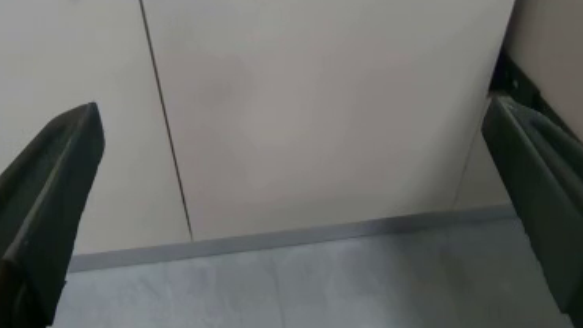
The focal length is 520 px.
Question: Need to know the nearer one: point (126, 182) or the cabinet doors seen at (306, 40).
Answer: cabinet doors seen at (306, 40)

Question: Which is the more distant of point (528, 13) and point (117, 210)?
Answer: point (117, 210)

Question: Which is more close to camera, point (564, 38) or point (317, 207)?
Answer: point (564, 38)

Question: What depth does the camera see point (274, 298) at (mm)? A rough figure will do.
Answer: 868

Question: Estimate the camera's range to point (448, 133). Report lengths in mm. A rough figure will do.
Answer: 722

